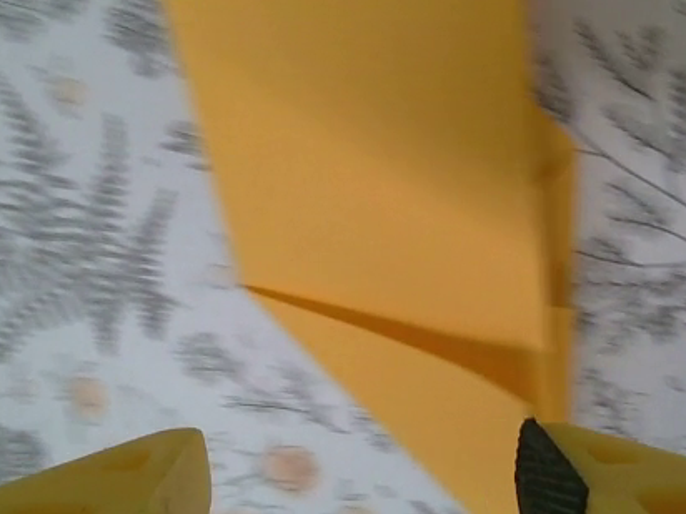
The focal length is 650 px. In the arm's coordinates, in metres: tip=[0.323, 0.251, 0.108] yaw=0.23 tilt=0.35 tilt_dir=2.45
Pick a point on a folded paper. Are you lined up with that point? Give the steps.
Folded paper: at (388, 142)
Going straight down, the gripper lands at: (427, 303)
Offset right in the picture ~ -0.008 m
Offset up in the picture ~ 0.041 m
Picture right, in the arm's axes = (cos(yaw), sin(yaw)) = (cos(0.23), sin(0.23)) = (0.974, 0.228)
Picture up, in the arm's axes = (-sin(yaw), cos(yaw)) = (-0.228, 0.974)
Move = offset right * picture right + offset up * picture up = -0.008 * (0.974, 0.228) + 0.041 * (-0.228, 0.974) = (-0.017, 0.038) m
Target = tip + move = (0.323, 0.251) + (-0.017, 0.038) = (0.306, 0.289) m
Distance to move = sqrt((-0.017)**2 + 0.038**2) = 0.042 m
Lined up (within 0.02 m)? 0.042 >= 0.02, so no
